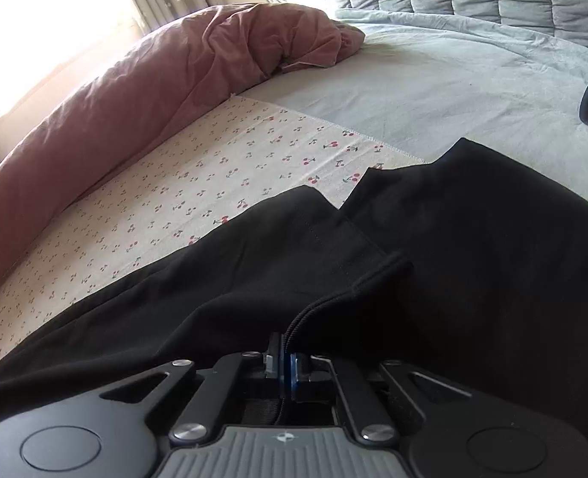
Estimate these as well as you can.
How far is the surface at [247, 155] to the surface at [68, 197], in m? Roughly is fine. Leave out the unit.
0.38
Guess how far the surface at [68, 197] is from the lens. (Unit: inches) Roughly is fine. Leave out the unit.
20
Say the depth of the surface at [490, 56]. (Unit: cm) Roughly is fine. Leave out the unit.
47
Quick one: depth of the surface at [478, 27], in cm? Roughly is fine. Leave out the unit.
53
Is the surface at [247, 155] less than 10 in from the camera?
no
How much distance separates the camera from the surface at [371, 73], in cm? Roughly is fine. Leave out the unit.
50
